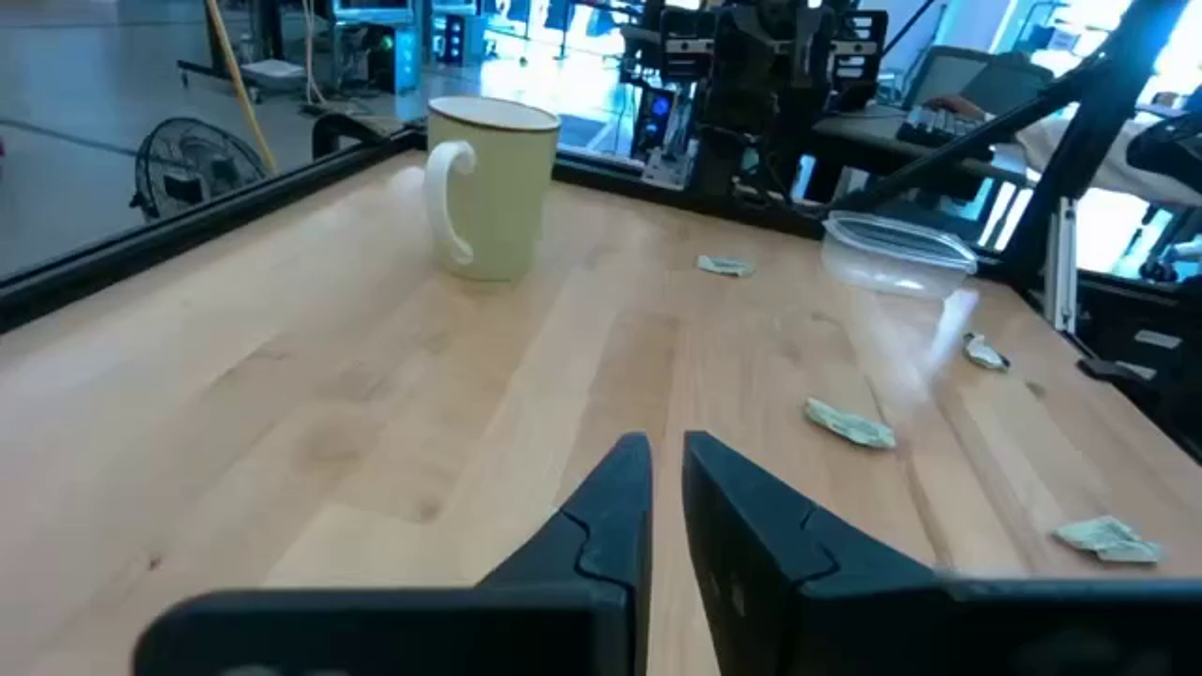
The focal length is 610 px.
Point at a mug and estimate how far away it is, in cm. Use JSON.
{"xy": [494, 138], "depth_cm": 40.0}
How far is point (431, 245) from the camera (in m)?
0.500
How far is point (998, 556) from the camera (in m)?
0.303
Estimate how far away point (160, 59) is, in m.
4.325
